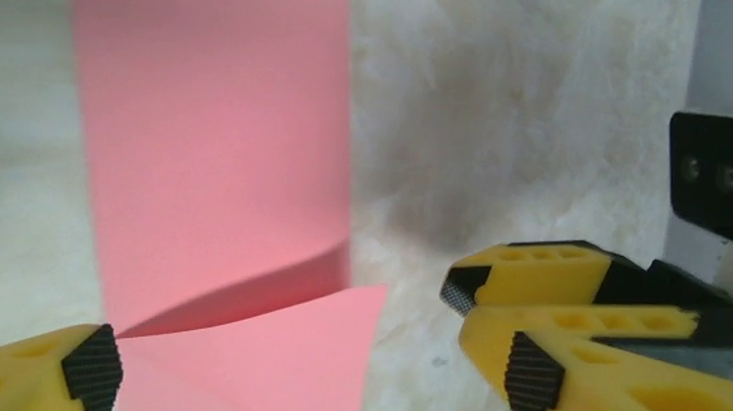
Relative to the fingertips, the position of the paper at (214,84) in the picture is higher.
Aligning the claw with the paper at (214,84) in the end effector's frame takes 3.1 cm to the left and 2.5 cm up.
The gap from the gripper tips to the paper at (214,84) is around 9.4 cm.
